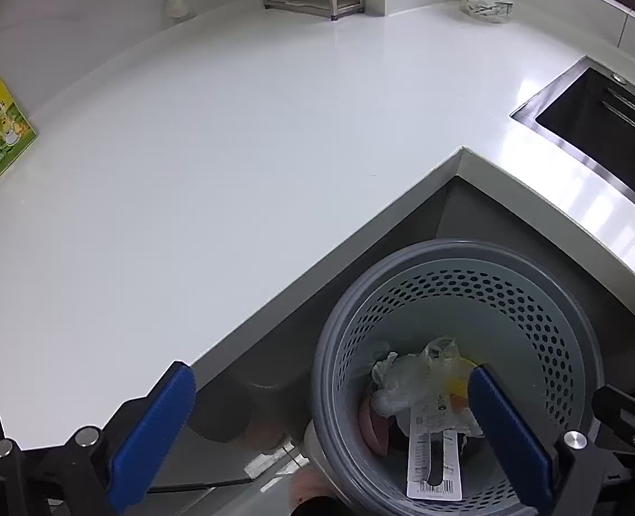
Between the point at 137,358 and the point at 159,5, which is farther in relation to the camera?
the point at 159,5

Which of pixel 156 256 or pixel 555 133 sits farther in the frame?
pixel 555 133

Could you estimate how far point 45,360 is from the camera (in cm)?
20.4

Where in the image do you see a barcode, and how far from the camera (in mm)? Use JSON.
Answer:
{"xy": [448, 487], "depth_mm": 248}

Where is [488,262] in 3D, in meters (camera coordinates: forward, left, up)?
(0.306, -0.167, -0.003)

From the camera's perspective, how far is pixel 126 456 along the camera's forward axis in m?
0.063

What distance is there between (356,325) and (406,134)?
0.604ft

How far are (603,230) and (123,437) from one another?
1.109ft

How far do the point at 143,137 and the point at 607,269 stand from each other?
1.612 feet

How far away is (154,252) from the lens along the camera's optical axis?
0.249m

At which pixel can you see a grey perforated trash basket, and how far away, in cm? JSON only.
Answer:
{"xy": [546, 286], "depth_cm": 27.5}

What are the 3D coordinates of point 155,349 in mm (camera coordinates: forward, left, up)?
(204, 107, -60)

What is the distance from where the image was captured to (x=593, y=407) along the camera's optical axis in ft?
0.376

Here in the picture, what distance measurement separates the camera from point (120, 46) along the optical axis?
18.55 inches

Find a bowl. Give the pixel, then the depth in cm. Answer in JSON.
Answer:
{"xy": [484, 2], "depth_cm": 45.9}

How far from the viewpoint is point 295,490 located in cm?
76.1

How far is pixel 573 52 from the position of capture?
0.447 m

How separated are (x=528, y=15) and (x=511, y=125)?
53.4 cm

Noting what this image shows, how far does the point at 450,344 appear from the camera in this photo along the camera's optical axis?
42.7cm

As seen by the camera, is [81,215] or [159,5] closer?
[81,215]

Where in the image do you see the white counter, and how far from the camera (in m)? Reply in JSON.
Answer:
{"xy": [219, 145], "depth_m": 0.315}
